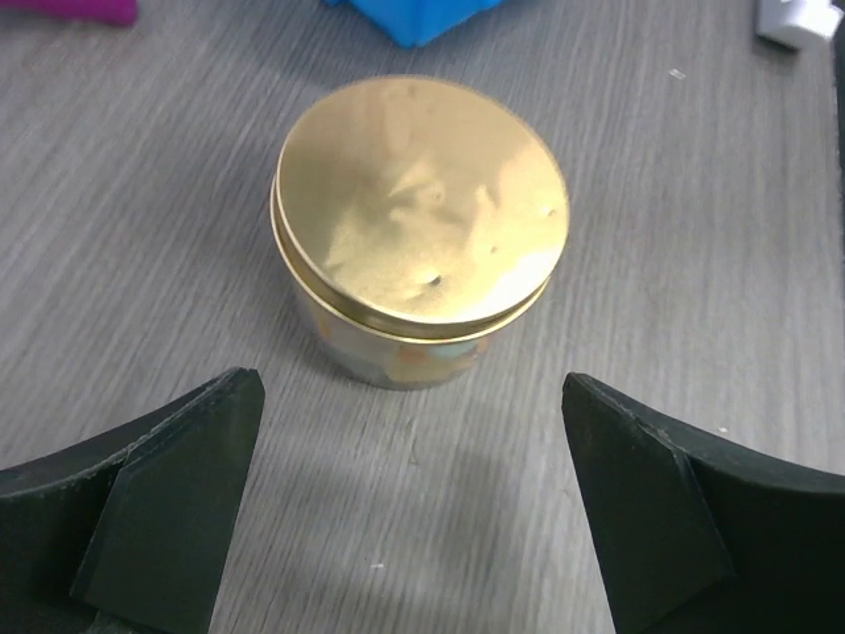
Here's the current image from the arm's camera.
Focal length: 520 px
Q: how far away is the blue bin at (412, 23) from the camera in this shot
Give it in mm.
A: ~219 mm
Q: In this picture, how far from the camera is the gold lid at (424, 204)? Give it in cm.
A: ~13.8 cm
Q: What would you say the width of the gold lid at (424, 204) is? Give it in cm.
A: ~7.8 cm
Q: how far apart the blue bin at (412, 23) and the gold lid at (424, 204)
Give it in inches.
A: ~4.9 in
